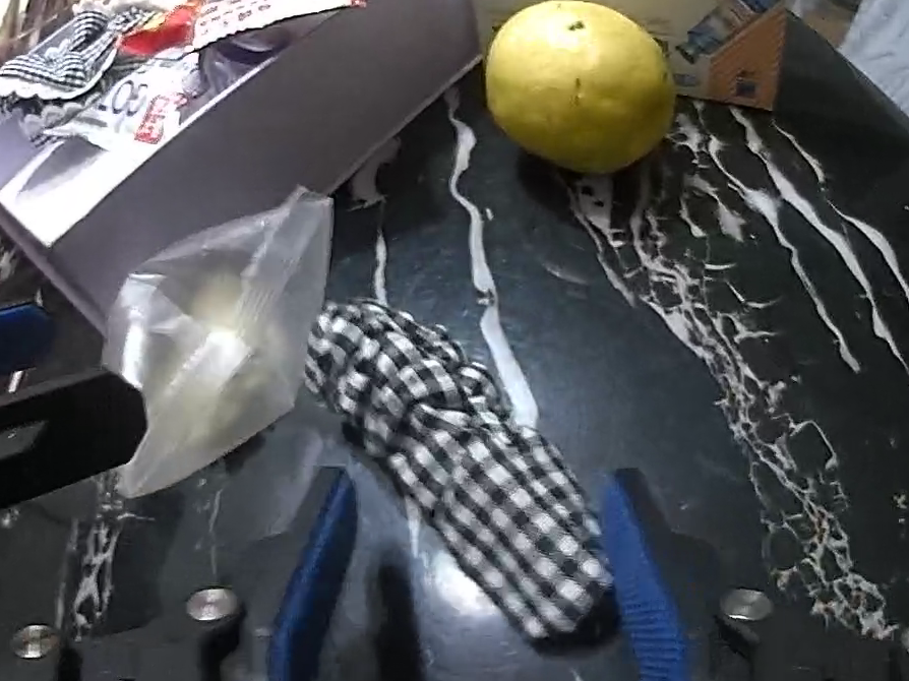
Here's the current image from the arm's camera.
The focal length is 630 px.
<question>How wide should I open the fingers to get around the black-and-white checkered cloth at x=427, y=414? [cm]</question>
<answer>2.6 cm.</answer>
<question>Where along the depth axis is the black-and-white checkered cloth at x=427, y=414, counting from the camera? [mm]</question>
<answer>123 mm.</answer>
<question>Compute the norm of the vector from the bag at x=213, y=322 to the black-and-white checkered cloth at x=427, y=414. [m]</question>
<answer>0.060 m.</answer>
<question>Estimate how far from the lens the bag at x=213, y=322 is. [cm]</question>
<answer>14.2 cm.</answer>
